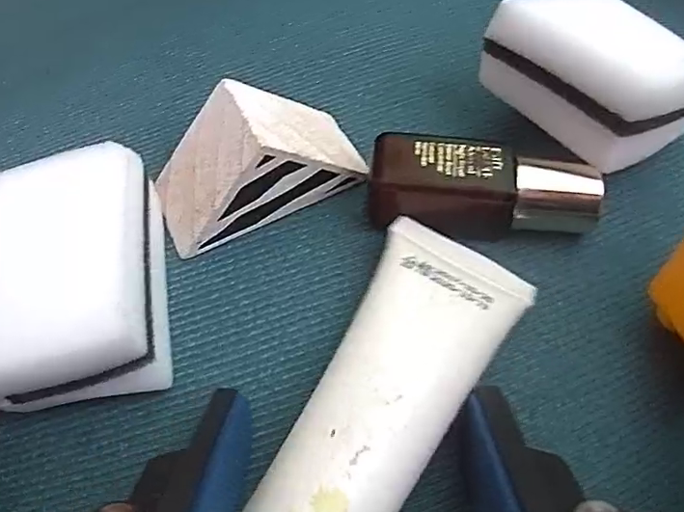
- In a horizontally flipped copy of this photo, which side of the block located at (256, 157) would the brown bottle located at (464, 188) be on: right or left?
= left
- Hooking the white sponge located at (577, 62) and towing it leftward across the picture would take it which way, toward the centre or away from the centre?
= toward the centre
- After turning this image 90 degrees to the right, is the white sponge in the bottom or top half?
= bottom
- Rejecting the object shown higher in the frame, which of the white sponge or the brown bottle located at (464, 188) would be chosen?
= the brown bottle
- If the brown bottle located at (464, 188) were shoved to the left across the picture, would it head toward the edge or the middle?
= the middle
